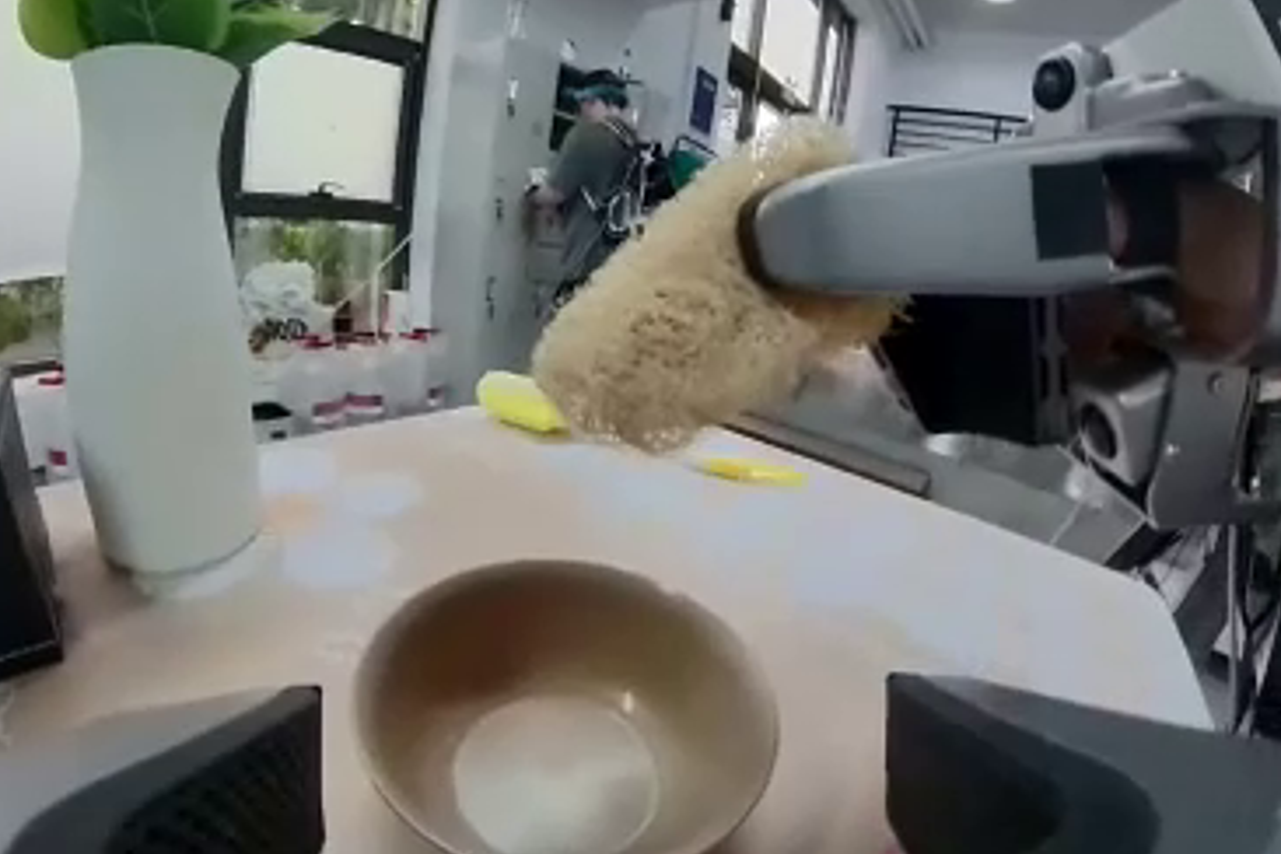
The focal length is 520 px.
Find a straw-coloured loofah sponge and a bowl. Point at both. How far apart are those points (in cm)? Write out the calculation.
Straw-coloured loofah sponge: at (670, 341), depth ≈ 11.7 cm
Bowl: at (561, 722), depth ≈ 16.9 cm
Gap across the image ≈ 12.6 cm
Depth gap = 16.9 - 11.7 = 5.2 cm
Distance = sqrt(gap across the image^2 + depth gap^2) = sqrt(12.6^2 + 5.2^2) = 13.6 cm
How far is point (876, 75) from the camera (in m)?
6.579
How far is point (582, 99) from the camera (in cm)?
234.6
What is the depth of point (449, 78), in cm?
222.5
